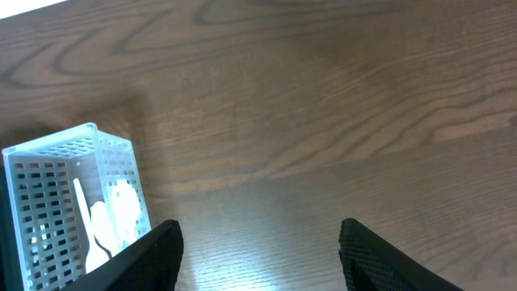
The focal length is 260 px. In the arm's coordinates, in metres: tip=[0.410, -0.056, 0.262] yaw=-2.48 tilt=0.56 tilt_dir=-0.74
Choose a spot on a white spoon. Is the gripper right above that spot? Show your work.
White spoon: at (94, 255)
Spot straight below the gripper: (276, 193)
Gap right in the image: about -0.261 m
Gap up in the image: about -0.092 m
Image right, in the arm's axes = (cos(yaw), sin(yaw)) = (cos(-2.48), sin(-2.48)) = (-0.789, -0.614)
Image up, in the arm's axes = (-sin(yaw), cos(yaw)) = (0.614, -0.789)
Move = gap right * image right + gap up * image up = -0.261 * (-0.789, -0.614) + (-0.092) * (0.614, -0.789) = (0.149, 0.233) m
Goal = tip + move = (0.410, -0.056) + (0.149, 0.233) = (0.559, 0.177) m
Distance to move = sqrt(0.149^2 + 0.233^2) = 0.277 m
Lined up (within 0.02 m)? 0.277 >= 0.02, so no
